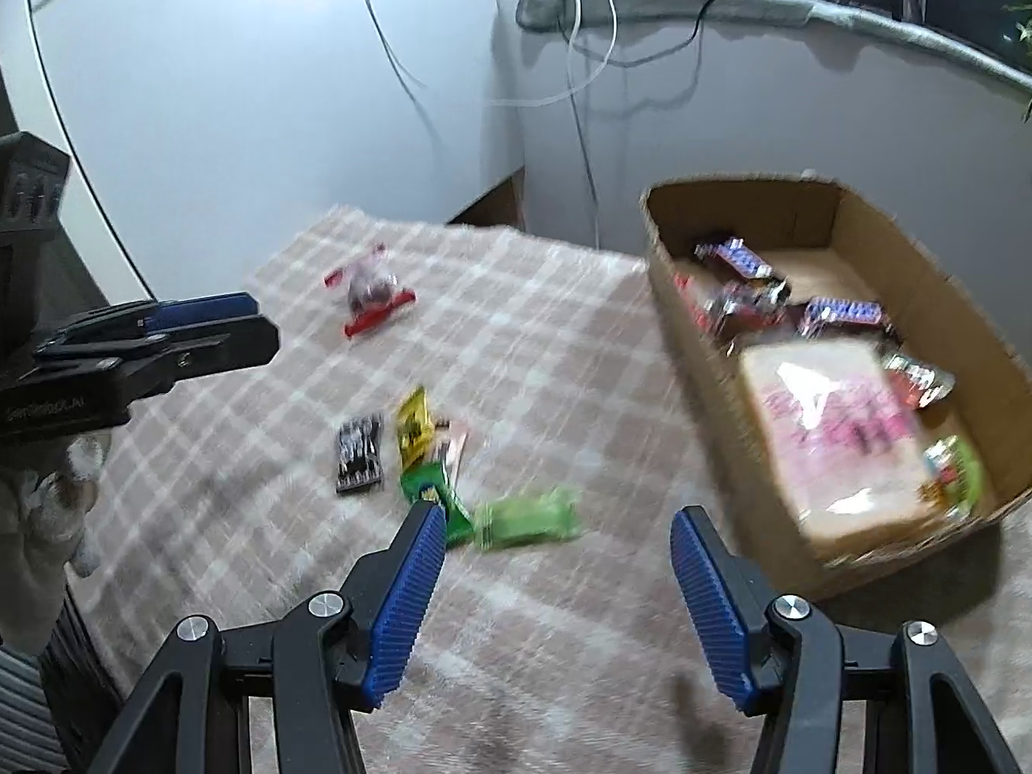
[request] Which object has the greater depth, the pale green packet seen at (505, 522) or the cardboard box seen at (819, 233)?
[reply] The cardboard box.
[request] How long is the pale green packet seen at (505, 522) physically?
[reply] I'd say 0.048m.
